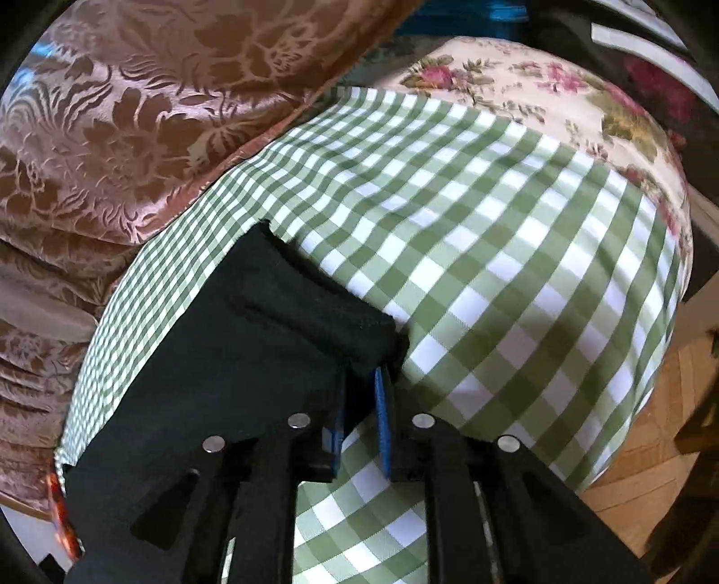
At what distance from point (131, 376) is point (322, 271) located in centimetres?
28.9

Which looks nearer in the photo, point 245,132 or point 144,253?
point 245,132

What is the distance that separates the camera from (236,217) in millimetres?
262

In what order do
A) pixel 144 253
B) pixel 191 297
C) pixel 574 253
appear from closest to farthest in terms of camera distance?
1. pixel 574 253
2. pixel 191 297
3. pixel 144 253

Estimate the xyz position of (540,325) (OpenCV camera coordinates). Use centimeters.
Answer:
(8.3, 1.1, 10.6)

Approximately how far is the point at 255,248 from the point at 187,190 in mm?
290

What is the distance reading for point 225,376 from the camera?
0.141 metres

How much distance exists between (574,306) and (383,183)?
0.499 ft

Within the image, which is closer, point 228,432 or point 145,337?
point 228,432

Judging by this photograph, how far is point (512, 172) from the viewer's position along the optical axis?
0.147m

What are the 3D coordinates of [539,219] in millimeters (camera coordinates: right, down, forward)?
(102, -47, 127)

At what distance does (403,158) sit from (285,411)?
0.195 meters

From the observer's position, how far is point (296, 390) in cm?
12.8

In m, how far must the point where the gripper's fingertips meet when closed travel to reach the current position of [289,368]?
0.037

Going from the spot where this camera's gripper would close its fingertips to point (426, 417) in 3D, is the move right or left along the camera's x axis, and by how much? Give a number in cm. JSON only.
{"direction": "right", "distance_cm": 1.9}

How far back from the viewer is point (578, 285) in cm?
10.4

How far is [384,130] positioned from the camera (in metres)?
0.227

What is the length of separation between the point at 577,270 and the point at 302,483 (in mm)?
177

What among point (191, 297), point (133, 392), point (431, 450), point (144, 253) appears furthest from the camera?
point (144, 253)

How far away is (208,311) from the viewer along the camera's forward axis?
16.0cm

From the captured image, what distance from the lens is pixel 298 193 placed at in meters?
0.232

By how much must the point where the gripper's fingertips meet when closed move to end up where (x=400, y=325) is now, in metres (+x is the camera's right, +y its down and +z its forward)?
(0.020, -0.024, 0.008)

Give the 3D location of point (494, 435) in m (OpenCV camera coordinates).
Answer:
(0.056, 0.056, 0.096)

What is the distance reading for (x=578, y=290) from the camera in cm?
10.3

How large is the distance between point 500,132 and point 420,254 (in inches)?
5.30

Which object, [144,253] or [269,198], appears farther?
[144,253]

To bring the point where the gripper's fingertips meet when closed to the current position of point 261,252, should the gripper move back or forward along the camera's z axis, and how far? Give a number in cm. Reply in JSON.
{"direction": "forward", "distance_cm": 3.2}
